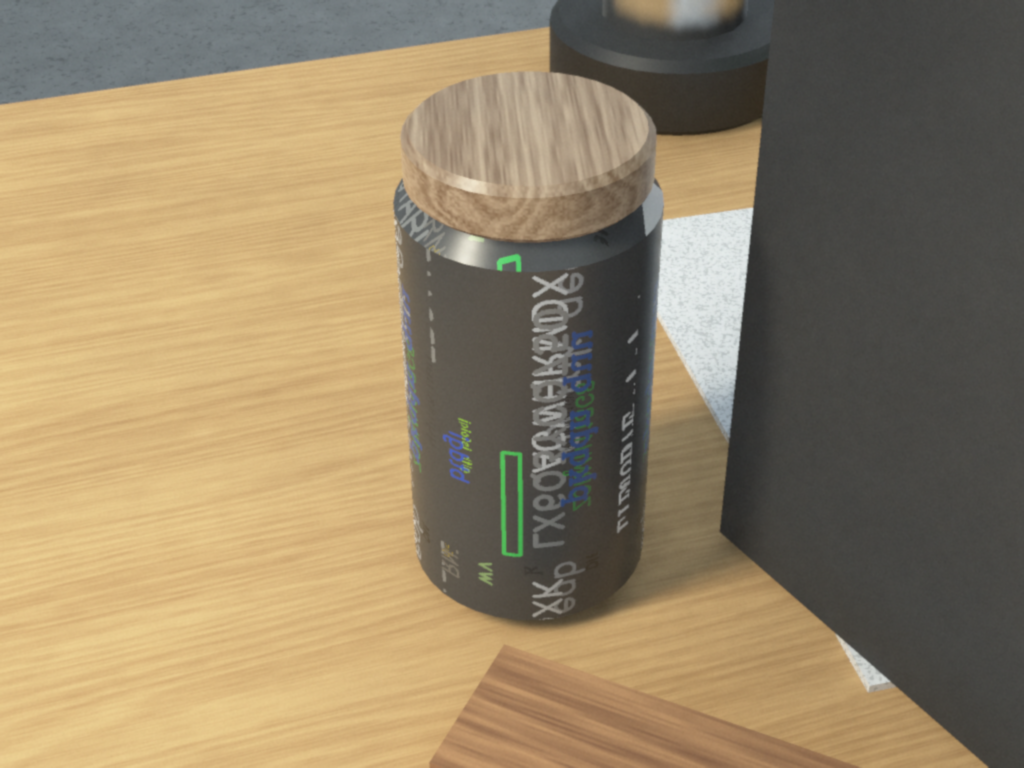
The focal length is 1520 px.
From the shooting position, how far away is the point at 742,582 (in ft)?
1.439

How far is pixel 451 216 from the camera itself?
1.147ft

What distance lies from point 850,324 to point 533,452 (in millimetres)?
84

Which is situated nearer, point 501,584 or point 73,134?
point 501,584

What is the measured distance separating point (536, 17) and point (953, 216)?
2.391 metres

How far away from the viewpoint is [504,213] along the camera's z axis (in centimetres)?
34.3

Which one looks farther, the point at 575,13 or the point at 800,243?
the point at 575,13

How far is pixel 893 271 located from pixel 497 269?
91 mm

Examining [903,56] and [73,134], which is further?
[73,134]

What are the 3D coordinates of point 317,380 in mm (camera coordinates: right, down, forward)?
(-66, -1, 516)

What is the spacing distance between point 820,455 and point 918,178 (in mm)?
91

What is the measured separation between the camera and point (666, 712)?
366 mm

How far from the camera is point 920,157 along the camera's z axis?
1.075 ft

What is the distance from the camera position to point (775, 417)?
407mm

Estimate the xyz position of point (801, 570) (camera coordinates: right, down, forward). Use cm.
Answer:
(8.1, 5.2, 42.2)

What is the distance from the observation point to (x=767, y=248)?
384mm

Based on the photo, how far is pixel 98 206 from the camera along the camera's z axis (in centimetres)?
60.8

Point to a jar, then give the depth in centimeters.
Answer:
(528, 337), 36.0 centimeters
